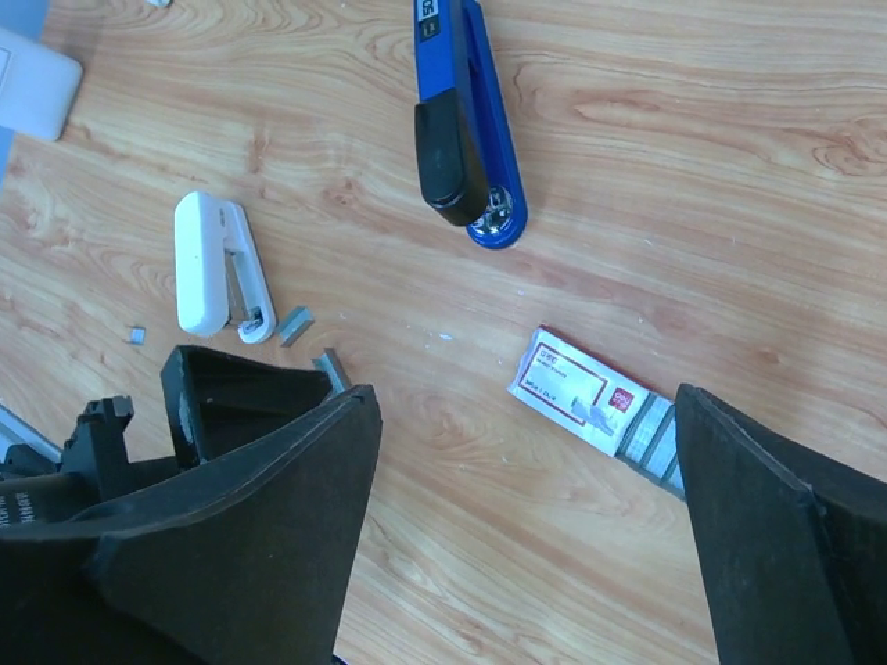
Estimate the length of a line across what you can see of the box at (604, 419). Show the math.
Actual size ≈ 3.7 cm
Edges: (591, 444), (628, 379)
Apparent size = sqrt((628 - 591)^2 + (444 - 379)^2) = 75 px
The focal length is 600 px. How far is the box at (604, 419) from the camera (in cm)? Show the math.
Distance from the camera = focal length * actual size / apparent size = 600 * 3.7 / 75 = 29.6 cm
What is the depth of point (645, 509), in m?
0.297
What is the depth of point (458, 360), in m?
0.346
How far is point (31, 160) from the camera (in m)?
0.545
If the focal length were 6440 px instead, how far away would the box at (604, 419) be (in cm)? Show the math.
Distance from the camera = focal length * actual size / apparent size = 6440 * 3.7 / 75 = 317.7 cm
